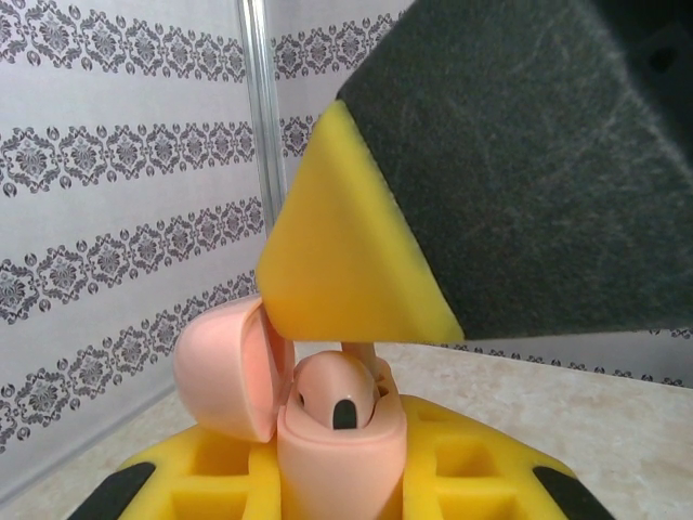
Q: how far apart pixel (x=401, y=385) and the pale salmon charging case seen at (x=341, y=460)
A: About 55.6 centimetres
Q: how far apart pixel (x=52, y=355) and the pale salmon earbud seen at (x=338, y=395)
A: About 56.3 centimetres
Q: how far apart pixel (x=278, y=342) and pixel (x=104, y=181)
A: About 56.1 centimetres
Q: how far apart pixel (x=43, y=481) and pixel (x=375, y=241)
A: About 57.9 centimetres
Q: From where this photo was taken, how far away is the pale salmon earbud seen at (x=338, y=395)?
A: About 6.2 centimetres
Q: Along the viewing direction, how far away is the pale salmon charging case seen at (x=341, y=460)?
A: About 5.7 centimetres
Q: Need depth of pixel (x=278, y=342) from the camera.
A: About 7.9 centimetres
